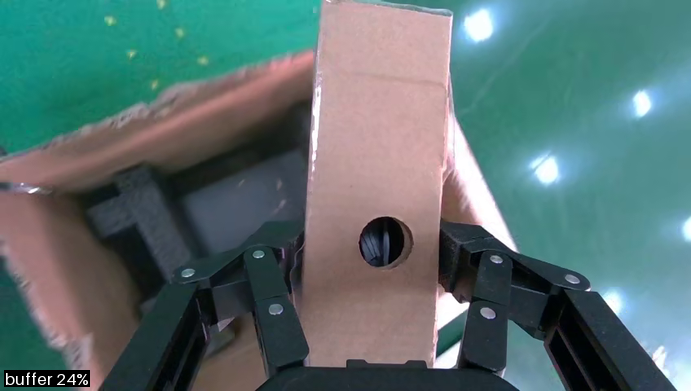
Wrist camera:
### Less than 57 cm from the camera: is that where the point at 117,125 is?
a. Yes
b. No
a

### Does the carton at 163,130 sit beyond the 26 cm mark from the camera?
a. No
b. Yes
b

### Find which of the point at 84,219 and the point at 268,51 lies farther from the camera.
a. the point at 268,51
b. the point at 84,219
a

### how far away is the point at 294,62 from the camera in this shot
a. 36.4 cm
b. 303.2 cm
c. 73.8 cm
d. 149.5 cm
a

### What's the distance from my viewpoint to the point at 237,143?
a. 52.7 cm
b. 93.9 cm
a

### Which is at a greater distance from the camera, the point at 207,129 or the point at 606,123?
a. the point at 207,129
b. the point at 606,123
b

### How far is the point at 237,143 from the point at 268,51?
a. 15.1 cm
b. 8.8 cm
a

